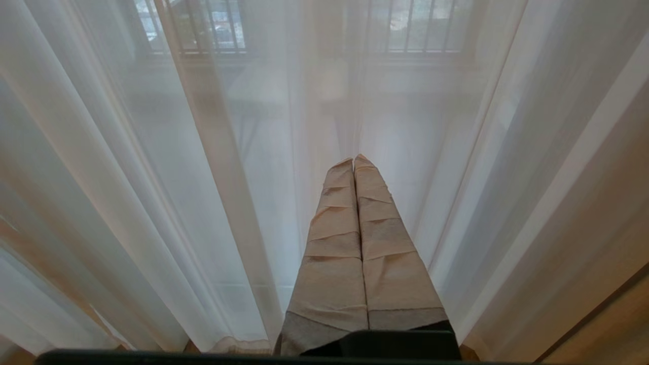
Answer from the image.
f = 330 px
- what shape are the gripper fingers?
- long and tapered, narrowing towards the tips
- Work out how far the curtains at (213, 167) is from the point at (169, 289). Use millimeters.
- Close to 452 millimeters.
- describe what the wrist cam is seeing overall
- The view is mostly sheer white curtains hanging in folds, with barred windows faintly visible through them at the top. Two tan, wrapped-looking gripper fingers point up from the bottom with their tips together. There's more tan or brown fabric along the right side.
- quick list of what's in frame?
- sheer curtains, barred windows, gripper fingers
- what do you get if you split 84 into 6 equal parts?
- Each part is 14.
